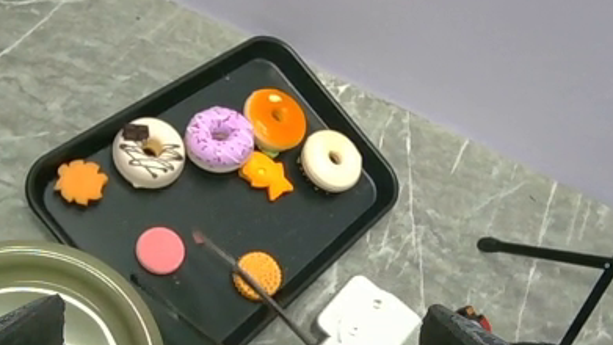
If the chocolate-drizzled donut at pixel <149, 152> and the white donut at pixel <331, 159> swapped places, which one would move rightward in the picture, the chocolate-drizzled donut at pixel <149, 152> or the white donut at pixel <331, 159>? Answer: the chocolate-drizzled donut
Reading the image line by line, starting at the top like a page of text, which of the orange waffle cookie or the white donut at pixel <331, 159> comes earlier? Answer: the white donut
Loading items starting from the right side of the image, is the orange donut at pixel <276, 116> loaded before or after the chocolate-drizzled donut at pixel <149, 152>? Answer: before
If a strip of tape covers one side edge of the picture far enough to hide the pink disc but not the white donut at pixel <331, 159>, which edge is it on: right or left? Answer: left
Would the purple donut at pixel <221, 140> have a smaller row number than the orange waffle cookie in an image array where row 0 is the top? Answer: yes
